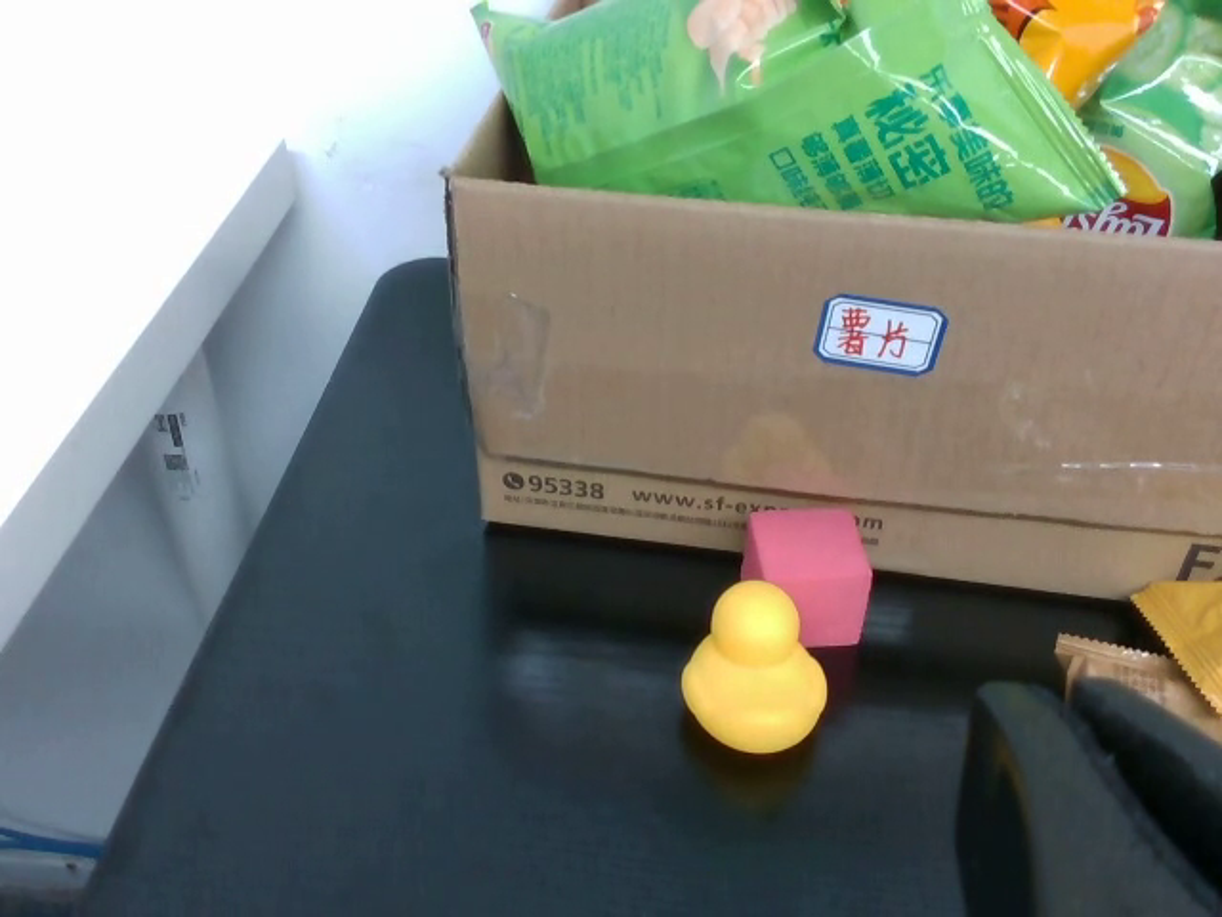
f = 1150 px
If the arm must stay on the far side of the tan snack packet at (1180, 612) from the duck, which side of the tan snack packet at (1180, 612) should it be on, left or right?

Right.

Suppose the picture is mirrored top-to-bottom. Is the duck then to the right or left of the brown packet at (1083, 658)?

Left.

